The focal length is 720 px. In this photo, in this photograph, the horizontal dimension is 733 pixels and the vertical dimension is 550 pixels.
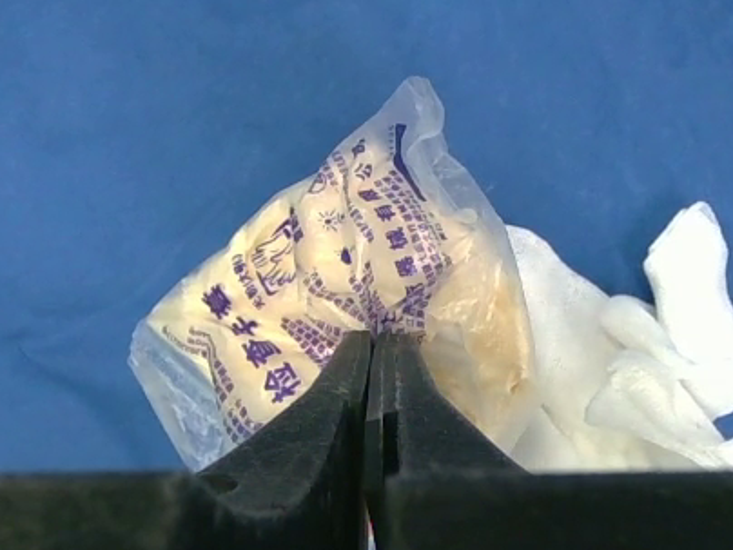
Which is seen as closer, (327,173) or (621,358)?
(327,173)

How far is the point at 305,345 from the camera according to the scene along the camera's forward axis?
0.503ft

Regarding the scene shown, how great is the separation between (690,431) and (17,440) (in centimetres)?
21.7

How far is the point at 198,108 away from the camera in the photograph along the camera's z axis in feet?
0.76

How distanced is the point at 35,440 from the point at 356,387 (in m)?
0.19

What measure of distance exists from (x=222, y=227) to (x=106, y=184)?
0.04 metres

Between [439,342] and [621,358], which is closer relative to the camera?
[439,342]

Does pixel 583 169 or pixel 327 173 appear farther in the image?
pixel 583 169

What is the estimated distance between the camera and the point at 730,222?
21.3cm

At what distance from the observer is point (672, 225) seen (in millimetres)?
198

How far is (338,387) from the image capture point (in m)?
0.11

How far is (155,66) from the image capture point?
0.758 feet

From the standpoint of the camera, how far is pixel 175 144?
0.764 ft

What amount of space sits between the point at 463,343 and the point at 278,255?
0.145 feet

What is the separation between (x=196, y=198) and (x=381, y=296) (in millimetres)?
105

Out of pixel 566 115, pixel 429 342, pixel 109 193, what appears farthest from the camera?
pixel 109 193

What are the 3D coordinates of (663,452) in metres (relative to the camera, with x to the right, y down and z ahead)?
(0.077, 0.046, 0.181)

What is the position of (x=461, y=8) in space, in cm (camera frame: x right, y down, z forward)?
(2.9, -8.2, 21.6)

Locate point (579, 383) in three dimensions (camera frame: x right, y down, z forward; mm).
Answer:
(59, 30, 194)

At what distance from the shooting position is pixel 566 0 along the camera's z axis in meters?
0.21

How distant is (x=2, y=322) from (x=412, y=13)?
170 millimetres

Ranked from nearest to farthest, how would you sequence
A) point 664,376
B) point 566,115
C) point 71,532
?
point 71,532 → point 664,376 → point 566,115

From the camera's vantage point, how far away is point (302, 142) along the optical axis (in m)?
0.23
